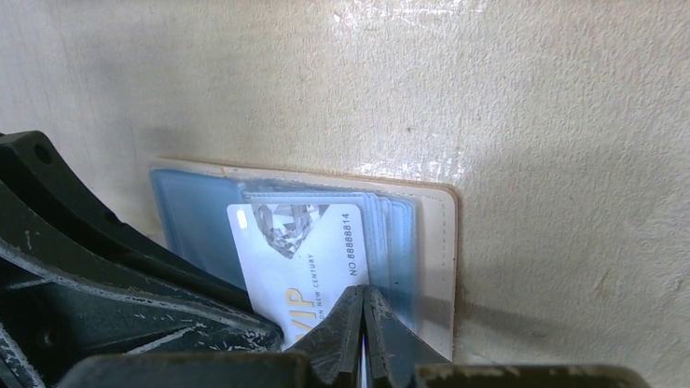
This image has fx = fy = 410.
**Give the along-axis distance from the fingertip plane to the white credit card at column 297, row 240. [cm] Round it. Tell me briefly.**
2 cm.

